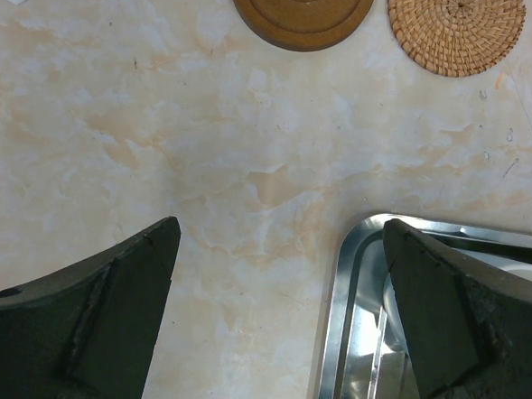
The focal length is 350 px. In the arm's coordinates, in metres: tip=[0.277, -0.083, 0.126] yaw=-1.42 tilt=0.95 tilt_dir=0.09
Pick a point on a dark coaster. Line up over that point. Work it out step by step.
Dark coaster: at (303, 2)
Spot straight below the gripper: (272, 220)
Error right in the picture ≈ 0.024 m
Error up in the picture ≈ 0.158 m
Picture right, in the arm's axes = (cos(yaw), sin(yaw)) = (cos(-1.42), sin(-1.42)) = (0.150, -0.989)
Picture up, in the arm's axes = (-sin(yaw), cos(yaw)) = (0.989, 0.150)
Move = error right · picture right + error up · picture up = 0.024 · (0.150, -0.989) + 0.158 · (0.989, 0.150) = (0.160, 0.000) m
New position = tip + move = (0.277, -0.083) + (0.160, 0.000) = (0.437, -0.083) m
Length of the move = √(0.160² + 0.000²) = 0.160 m
Lined up already (within 0.02 m)? 0.160 ≥ 0.02, so no
